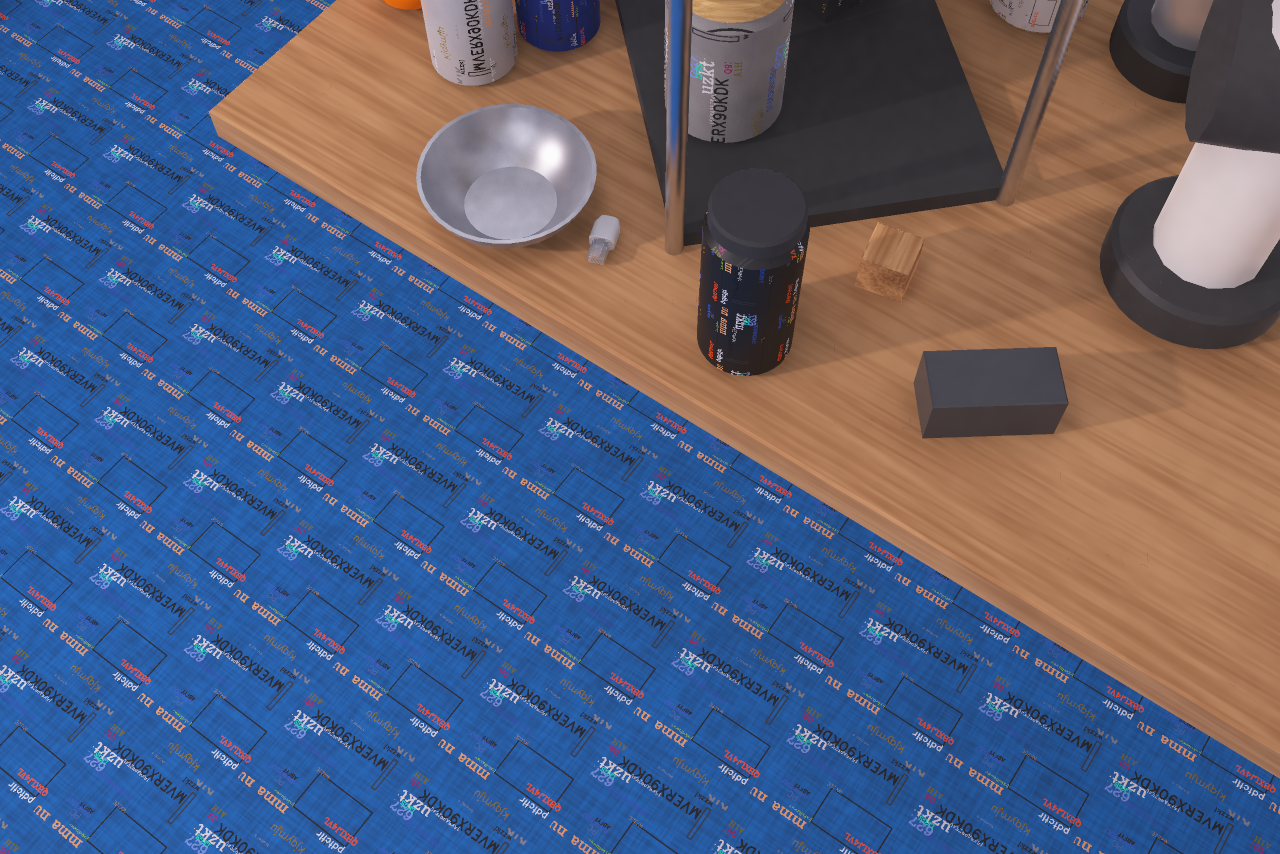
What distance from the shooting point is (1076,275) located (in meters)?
0.945

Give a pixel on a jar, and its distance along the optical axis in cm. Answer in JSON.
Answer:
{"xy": [751, 270], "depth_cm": 80.1}

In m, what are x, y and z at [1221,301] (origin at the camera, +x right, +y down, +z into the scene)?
(0.370, -0.080, 0.891)

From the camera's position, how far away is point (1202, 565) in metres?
0.838

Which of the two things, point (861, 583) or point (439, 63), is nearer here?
point (439, 63)

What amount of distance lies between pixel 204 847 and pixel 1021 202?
1164 millimetres

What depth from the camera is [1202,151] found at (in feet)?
2.734

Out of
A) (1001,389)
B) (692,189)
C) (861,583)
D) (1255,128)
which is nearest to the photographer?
(1255,128)

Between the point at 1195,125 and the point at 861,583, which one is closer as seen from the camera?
the point at 1195,125

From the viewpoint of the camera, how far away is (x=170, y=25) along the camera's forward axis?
223.4 cm

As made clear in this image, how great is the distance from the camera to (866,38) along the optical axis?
1.036 metres

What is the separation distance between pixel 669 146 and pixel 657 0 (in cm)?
24.6

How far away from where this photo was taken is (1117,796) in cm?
161.2

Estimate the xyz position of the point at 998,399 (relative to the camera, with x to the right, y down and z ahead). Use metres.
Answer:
(0.218, -0.017, 0.851)

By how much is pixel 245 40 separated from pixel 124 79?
0.195m

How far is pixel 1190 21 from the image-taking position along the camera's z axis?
38.60 inches

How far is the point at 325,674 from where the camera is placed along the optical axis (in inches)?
66.55

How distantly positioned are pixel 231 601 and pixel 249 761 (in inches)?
8.19
